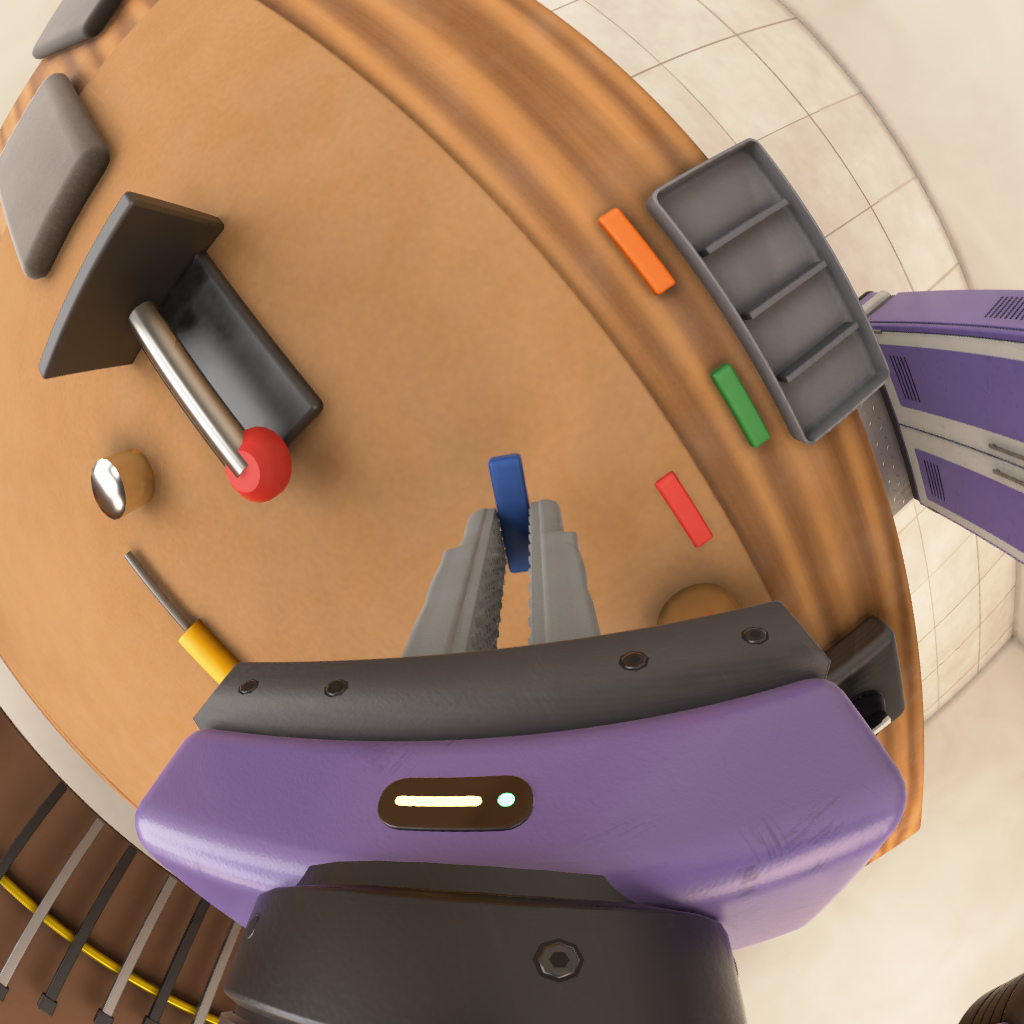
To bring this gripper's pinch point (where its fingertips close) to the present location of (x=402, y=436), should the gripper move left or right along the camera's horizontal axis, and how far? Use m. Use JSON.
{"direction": "left", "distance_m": 0.061}

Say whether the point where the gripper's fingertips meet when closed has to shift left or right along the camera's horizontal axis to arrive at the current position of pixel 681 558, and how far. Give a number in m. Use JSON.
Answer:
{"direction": "right", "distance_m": 0.097}

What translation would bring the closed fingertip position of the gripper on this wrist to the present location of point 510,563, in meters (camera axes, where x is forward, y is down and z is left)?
(0.000, 0.014, 0.003)

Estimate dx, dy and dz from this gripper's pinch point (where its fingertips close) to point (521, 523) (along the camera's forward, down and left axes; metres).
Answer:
(-0.006, -0.003, -0.001)

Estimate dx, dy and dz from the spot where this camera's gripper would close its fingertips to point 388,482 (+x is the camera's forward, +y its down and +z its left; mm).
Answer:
(56, -24, 71)

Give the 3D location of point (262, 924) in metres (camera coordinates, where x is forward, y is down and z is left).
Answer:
(0.026, 0.041, 0.025)

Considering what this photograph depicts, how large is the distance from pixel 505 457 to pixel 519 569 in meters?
0.048

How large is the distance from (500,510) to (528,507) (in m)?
0.011

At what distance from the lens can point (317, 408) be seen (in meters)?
0.224

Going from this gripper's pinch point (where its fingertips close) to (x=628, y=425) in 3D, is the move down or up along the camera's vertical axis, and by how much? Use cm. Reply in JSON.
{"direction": "up", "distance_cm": 5.3}

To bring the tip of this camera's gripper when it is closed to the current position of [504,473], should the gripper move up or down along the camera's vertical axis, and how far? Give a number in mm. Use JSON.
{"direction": "up", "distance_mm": 23}

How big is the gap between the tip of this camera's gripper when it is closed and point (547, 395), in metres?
0.078

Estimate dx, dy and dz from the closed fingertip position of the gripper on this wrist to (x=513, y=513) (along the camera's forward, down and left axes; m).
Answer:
(-0.008, -0.007, 0.002)

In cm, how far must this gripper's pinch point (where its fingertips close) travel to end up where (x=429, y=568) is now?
9.3

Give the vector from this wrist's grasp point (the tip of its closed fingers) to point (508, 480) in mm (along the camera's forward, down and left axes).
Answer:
(-12, -20, 4)

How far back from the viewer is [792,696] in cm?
4.9

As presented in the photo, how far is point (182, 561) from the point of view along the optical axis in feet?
0.885

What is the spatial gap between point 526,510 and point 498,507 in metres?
0.011

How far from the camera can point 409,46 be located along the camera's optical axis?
0.507 feet

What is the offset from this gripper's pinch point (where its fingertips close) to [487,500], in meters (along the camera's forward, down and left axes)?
(0.057, -0.014, 0.016)
